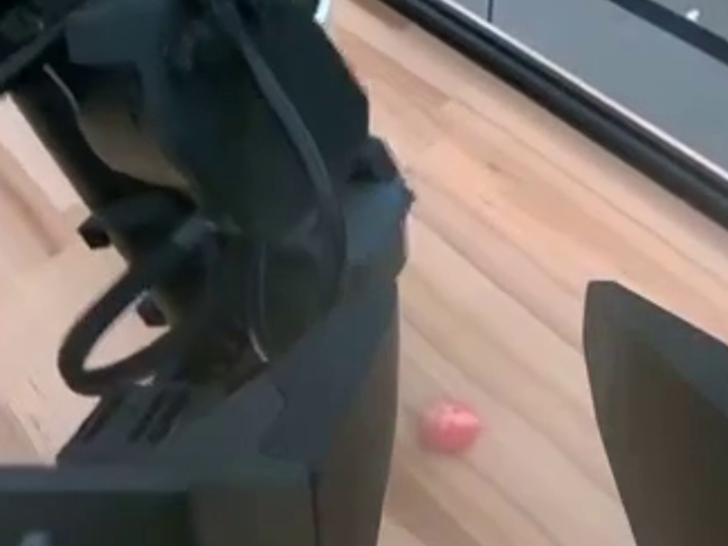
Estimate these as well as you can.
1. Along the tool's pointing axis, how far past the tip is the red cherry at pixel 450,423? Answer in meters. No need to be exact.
0.23 m
